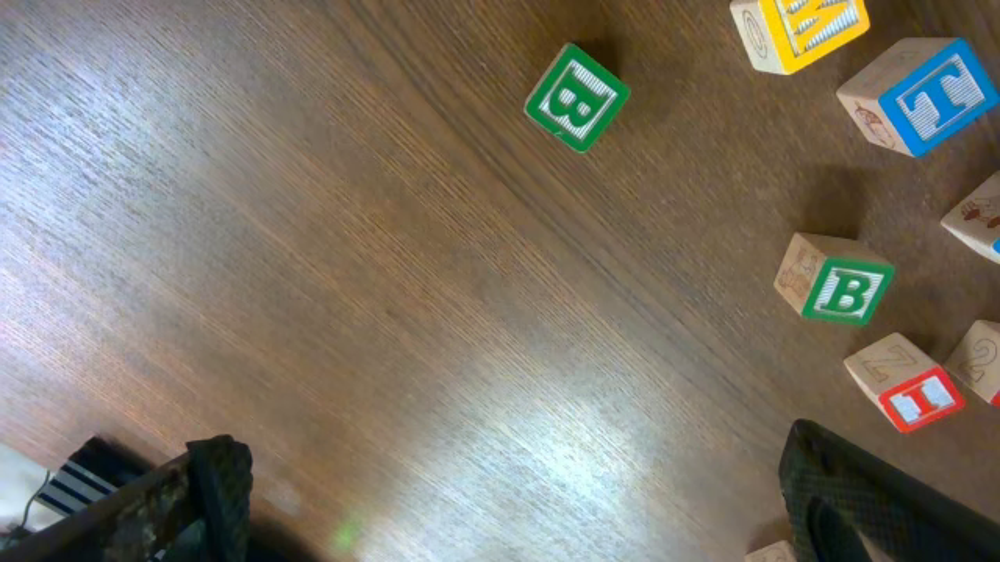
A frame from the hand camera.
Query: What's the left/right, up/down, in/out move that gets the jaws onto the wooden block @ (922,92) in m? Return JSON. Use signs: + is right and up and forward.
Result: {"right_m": 0.152, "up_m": 0.054, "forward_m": 0.122}
